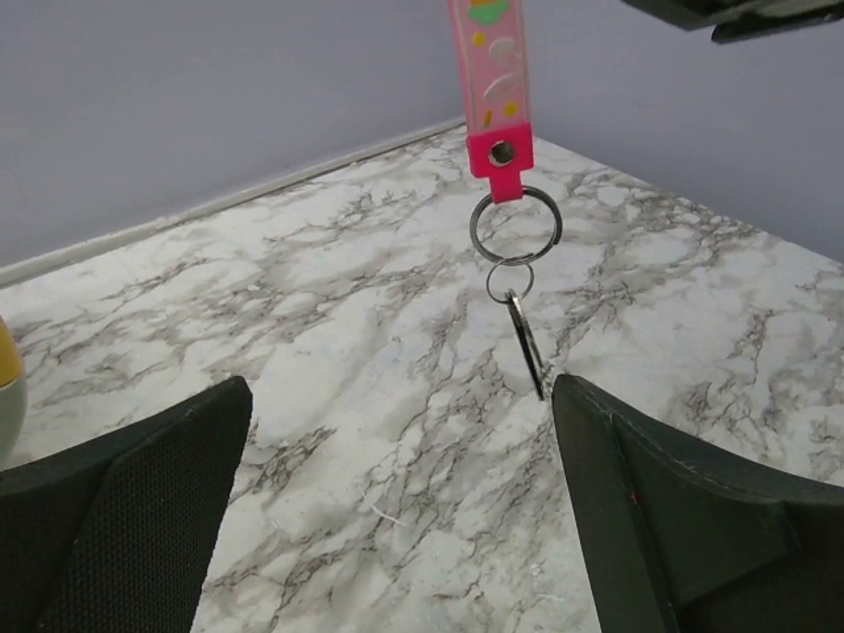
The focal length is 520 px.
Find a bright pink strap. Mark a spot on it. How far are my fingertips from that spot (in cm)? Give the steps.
Where the fingertips would meet: pixel (401, 388), depth ≈ 14.9 cm
Bright pink strap: pixel (488, 29), depth ≈ 13.0 cm
Ahead = object depth - fingertip depth = 13.0 - 14.9 = -1.9 cm
Right of the fingertips ≈ 2.3 cm
Down from the fingertips ≈ -9.3 cm
Distance = √(ahead² + right² + down²) = √((-1.9)² + 2.3² + (-9.3)²) = 9.8 cm
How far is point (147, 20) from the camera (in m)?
0.478
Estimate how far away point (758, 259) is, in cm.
57.1
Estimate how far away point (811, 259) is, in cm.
57.7
